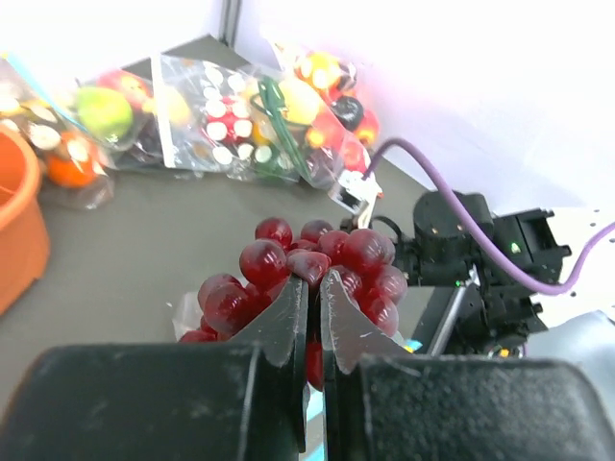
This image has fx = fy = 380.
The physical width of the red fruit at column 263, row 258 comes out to 1.9 centimetres.
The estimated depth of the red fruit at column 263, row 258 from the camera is 15.3 centimetres.
